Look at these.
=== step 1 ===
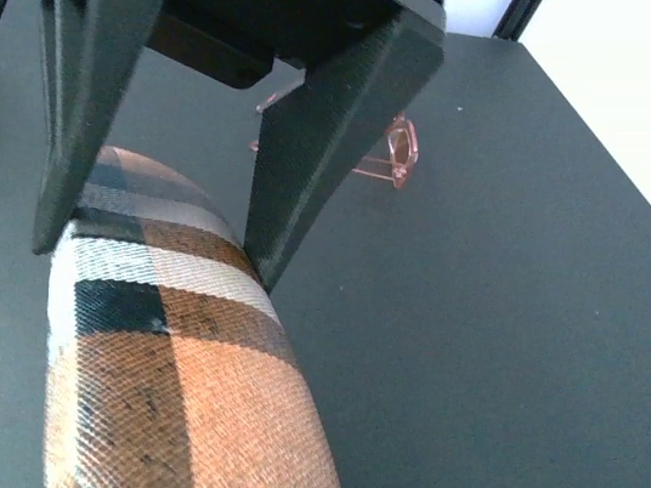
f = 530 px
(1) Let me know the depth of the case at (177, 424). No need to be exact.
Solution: 3 inches
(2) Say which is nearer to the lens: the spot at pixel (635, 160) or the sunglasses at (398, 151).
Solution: The sunglasses at (398, 151)
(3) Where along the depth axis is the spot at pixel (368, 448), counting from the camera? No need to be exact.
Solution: 13 inches
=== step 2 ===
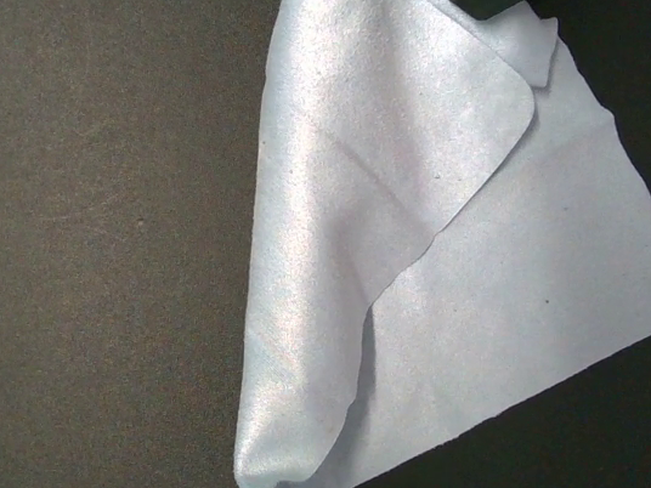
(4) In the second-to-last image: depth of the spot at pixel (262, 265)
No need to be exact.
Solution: 6 inches
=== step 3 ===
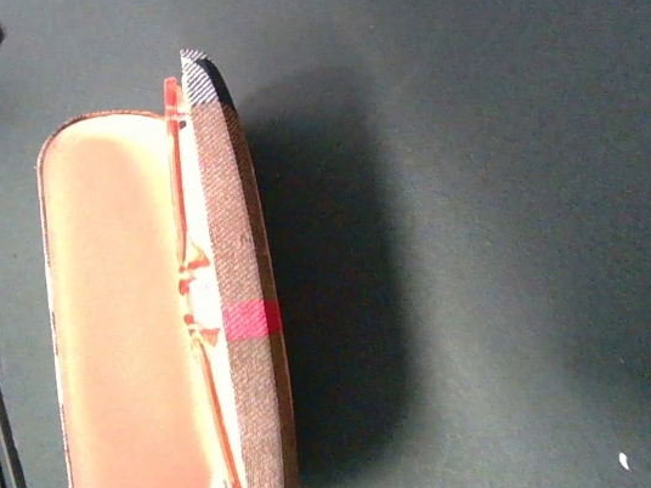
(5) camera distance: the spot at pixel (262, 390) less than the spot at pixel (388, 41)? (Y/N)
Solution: Y
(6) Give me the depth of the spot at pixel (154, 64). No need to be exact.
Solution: 9 inches
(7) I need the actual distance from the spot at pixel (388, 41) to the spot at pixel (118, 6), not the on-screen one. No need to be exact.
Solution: 6 inches
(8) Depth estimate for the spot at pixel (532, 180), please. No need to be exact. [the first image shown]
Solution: 23 inches
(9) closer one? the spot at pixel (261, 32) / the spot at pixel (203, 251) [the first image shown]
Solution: The spot at pixel (203, 251)
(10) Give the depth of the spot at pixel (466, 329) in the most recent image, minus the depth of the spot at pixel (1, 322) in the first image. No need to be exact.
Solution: -6 inches
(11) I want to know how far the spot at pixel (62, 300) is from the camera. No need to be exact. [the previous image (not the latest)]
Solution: 5 inches
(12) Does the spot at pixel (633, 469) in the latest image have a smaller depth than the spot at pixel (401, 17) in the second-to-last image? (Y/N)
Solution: N
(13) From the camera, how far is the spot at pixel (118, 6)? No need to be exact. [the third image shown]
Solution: 10 inches
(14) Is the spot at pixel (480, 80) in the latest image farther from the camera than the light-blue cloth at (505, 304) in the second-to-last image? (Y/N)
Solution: Y
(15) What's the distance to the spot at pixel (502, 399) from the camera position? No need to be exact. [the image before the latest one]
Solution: 5 inches
